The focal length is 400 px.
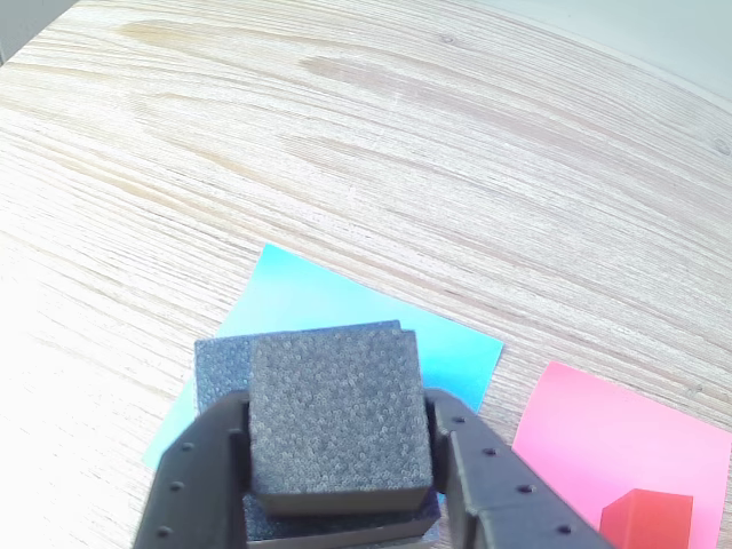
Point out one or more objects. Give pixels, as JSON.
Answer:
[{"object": "wider dark block", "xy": [219, 366]}, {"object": "top dark grey block", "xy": [337, 413]}, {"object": "pink paper square", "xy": [618, 439]}, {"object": "blue paper square", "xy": [333, 302]}, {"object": "tiny red cube", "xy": [649, 520]}]

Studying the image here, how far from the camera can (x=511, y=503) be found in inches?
3.19
